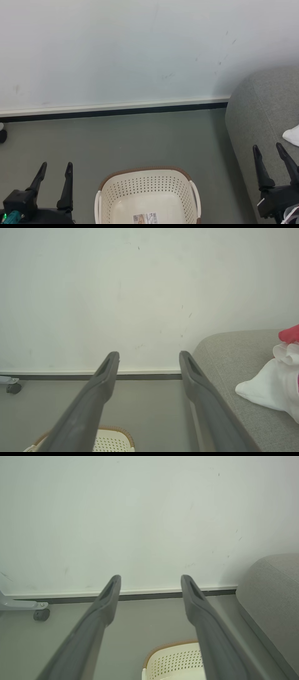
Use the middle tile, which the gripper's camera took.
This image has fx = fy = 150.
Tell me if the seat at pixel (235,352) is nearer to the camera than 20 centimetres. nope
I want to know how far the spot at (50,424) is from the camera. 58.4 centimetres
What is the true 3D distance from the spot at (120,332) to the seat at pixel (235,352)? 45.6 centimetres
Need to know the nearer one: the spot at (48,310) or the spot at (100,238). the spot at (100,238)
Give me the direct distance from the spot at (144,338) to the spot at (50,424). 52.9 centimetres
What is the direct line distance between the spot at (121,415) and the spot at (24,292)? 64.5 centimetres
